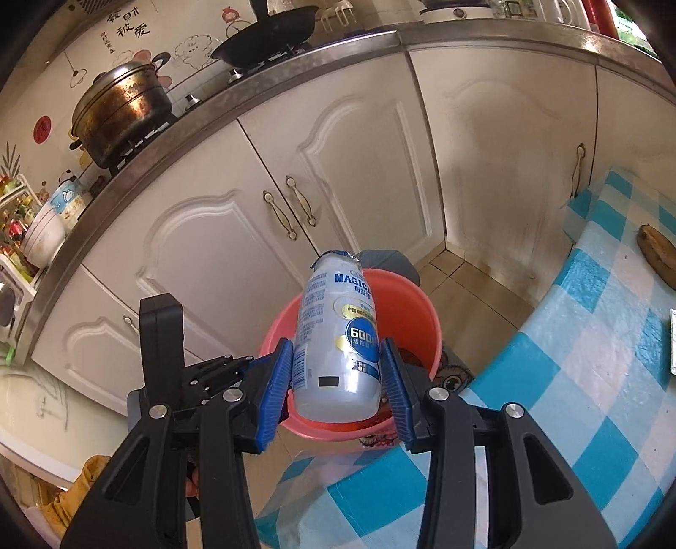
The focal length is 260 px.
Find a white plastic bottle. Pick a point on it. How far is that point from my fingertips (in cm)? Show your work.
Where the fingertips would meet: at (342, 351), depth: about 12.9 cm
White plastic bottle: at (336, 351), depth: about 10.5 cm
Ahead = object depth - fingertip depth = 10.5 - 12.9 = -2.4 cm
Right of the fingertips: about -0.2 cm
Down from the fingertips: about -0.7 cm
Straight-line distance = sqrt(ahead^2 + right^2 + down^2) = sqrt((-2.4)^2 + (-0.2)^2 + (-0.7)^2) = 2.5 cm
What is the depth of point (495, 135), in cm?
40.9
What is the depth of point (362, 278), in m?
0.146
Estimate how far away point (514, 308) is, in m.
0.699
